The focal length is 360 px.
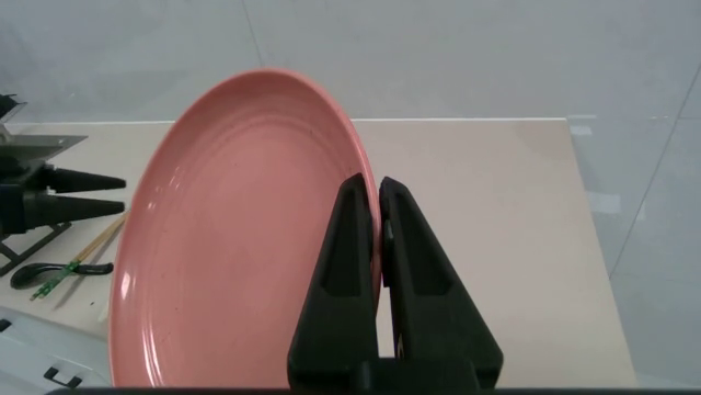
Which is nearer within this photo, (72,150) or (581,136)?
(581,136)

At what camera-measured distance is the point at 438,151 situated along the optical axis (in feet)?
2.096

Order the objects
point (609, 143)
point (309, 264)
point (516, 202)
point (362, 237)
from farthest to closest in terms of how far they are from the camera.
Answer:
point (609, 143)
point (516, 202)
point (309, 264)
point (362, 237)

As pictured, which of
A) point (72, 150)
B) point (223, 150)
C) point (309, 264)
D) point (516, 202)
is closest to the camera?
point (309, 264)

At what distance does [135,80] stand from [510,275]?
984 millimetres

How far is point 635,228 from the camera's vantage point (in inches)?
29.16

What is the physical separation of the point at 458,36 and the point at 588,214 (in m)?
0.360

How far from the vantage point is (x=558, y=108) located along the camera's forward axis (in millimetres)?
640

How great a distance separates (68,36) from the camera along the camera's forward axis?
0.895 m

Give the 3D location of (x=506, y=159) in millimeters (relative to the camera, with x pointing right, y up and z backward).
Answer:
(264, 62, -585)

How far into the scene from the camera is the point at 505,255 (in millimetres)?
432

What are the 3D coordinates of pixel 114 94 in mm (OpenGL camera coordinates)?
(-645, 286, -993)

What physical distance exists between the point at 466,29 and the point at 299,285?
0.601 m

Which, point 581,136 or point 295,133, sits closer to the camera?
point 295,133

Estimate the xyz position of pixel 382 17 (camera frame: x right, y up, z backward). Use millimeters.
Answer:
(66, 322, -636)

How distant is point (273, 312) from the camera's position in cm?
15.7

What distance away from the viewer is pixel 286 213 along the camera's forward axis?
164mm

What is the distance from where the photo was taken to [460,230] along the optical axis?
476mm

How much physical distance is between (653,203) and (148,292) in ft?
2.859

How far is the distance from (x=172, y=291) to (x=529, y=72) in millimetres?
651

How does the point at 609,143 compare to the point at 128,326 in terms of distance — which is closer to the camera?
the point at 128,326

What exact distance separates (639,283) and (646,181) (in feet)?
0.985

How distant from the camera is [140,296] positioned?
19.2cm
